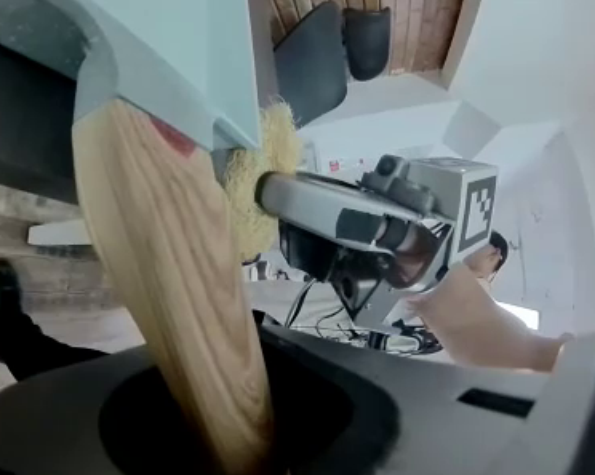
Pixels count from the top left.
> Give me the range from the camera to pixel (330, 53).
Its depth is about 715 millimetres.
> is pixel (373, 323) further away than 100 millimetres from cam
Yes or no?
yes
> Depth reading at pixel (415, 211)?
Approximately 161 millimetres.
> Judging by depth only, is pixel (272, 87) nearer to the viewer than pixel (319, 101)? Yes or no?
yes
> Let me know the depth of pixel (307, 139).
1178 millimetres, roughly.
